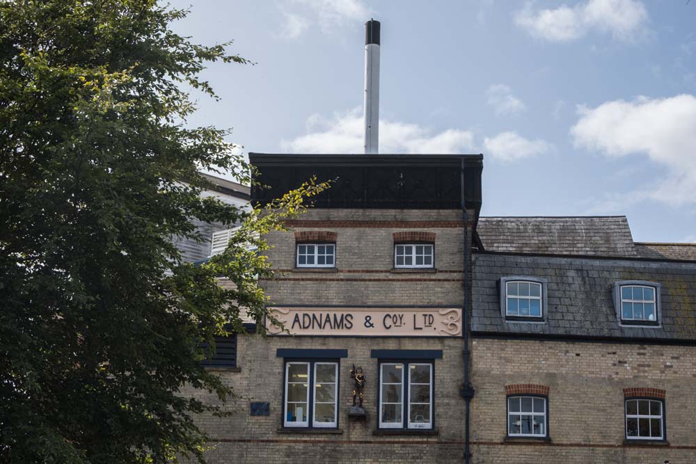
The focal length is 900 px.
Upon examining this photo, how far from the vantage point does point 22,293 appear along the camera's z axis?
12.7 metres

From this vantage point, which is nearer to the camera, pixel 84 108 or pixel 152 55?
pixel 84 108

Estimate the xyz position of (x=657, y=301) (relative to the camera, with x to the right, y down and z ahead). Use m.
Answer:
(7.48, 1.68, 21.67)

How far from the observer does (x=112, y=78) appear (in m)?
14.2

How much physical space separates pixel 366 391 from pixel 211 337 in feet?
20.9

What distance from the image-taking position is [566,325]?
2133 cm

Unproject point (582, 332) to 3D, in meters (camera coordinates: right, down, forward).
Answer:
(5.55, 2.39, 21.23)

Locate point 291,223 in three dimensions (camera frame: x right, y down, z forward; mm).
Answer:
(-1390, -207, 22219)

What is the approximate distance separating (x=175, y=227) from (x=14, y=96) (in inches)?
132

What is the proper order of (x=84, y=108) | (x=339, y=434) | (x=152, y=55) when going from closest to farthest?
(x=84, y=108) → (x=152, y=55) → (x=339, y=434)

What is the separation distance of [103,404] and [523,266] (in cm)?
1179

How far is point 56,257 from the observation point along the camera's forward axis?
528 inches

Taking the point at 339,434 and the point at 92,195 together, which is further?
the point at 339,434

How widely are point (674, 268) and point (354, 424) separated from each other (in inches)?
349

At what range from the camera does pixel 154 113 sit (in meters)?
15.2

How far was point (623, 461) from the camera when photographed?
20.6 m

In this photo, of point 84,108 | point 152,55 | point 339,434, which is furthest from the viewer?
point 339,434

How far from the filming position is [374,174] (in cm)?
2241

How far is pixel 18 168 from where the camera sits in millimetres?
14664

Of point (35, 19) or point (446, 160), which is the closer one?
point (35, 19)

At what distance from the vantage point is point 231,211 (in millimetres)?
16547

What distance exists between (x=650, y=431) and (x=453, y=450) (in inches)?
182

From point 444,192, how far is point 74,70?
10.8 m
